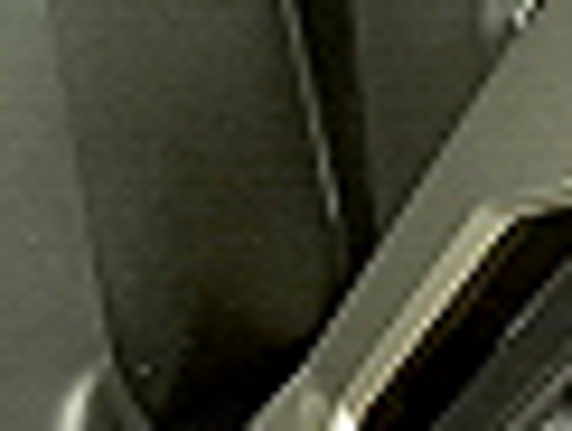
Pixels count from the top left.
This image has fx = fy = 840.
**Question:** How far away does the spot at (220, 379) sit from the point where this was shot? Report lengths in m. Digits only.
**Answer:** 0.480

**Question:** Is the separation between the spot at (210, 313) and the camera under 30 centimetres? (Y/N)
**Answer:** N

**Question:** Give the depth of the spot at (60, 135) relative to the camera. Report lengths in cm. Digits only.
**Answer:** 38.2

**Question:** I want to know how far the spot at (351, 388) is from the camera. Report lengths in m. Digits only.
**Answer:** 0.333

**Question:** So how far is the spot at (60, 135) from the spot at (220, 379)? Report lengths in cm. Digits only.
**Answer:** 17.6

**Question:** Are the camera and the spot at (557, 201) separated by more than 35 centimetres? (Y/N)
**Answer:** N

